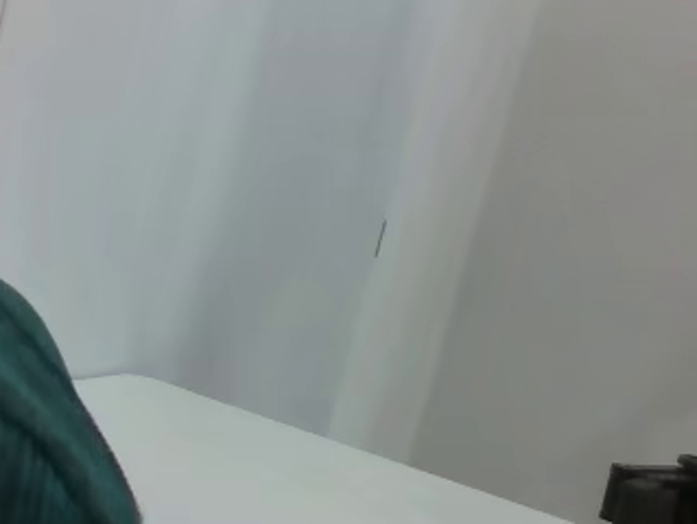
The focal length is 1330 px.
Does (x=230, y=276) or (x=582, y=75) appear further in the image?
(x=582, y=75)

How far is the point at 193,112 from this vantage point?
0.970 metres

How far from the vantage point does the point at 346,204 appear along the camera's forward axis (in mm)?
1276

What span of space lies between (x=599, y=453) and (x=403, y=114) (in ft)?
1.668

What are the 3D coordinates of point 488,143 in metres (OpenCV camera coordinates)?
(0.162, -0.138, 1.591)

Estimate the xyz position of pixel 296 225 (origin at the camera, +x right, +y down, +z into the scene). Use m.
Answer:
(-0.047, -0.032, 1.190)

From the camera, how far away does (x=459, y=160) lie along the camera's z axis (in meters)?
1.526

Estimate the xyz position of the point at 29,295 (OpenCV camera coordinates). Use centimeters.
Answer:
(-20.5, 2.1, 84.8)

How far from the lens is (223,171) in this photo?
1.042 m

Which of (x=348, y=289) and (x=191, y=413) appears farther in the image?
(x=348, y=289)

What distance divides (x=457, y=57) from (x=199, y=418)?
623 millimetres

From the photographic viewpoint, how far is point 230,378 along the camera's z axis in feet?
3.804

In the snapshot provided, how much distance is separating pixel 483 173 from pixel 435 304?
0.539 ft

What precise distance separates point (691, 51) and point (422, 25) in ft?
1.198

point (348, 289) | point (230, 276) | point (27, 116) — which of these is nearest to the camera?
point (27, 116)

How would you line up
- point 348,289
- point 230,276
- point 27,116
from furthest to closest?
point 348,289
point 230,276
point 27,116

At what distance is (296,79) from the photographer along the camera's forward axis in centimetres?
110.5

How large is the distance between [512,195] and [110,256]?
2.524ft

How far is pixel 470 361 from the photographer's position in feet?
5.360

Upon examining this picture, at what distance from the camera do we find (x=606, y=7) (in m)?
1.547

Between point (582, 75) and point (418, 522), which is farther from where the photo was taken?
point (582, 75)

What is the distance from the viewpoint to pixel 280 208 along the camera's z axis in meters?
1.152

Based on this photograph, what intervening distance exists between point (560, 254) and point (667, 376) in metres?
0.185
